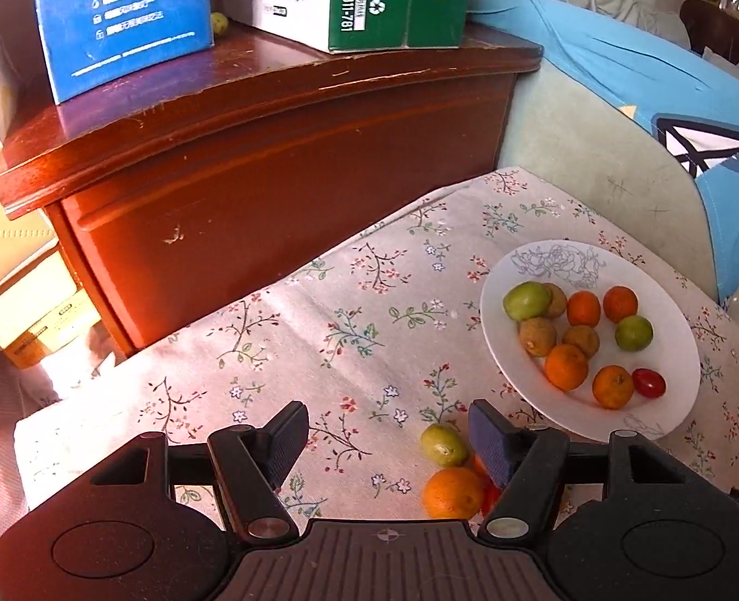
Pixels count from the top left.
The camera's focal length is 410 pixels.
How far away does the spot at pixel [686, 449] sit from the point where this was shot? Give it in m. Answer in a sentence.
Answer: The camera sees the spot at pixel [686, 449] at a depth of 0.226 m.
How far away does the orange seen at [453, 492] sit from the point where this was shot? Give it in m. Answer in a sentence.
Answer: The estimated depth of the orange seen at [453, 492] from the camera is 0.195 m.
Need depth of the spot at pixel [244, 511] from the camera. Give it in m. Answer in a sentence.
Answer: Measured from the camera, the spot at pixel [244, 511] is 0.065 m away.
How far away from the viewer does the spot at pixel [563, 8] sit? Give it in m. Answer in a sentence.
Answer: By my estimate, the spot at pixel [563, 8] is 0.320 m from the camera.
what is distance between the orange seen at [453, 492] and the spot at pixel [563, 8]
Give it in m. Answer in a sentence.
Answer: The 3D distance between the orange seen at [453, 492] and the spot at pixel [563, 8] comes to 0.466 m.
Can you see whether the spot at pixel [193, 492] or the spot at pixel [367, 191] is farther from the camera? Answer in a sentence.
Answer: Out of the spot at pixel [193, 492] and the spot at pixel [367, 191], the one further from the camera is the spot at pixel [367, 191].
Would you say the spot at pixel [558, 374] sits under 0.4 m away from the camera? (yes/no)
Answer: yes
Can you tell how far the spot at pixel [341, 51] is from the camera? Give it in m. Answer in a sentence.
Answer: Looking through the camera, the spot at pixel [341, 51] is about 0.231 m away.
